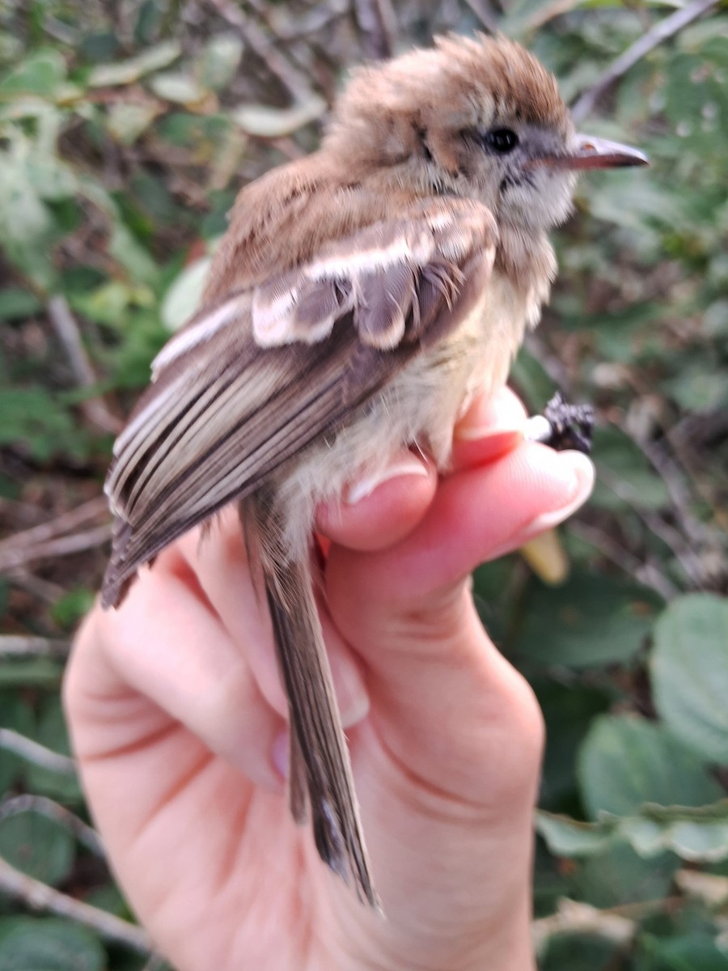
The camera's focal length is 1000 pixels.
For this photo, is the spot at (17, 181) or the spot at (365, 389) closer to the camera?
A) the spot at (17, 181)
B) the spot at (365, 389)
B
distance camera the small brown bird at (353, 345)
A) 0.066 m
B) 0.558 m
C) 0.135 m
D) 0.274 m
C
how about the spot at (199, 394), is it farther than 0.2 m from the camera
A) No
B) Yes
A
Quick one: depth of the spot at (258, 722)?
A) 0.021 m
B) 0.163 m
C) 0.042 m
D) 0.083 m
B
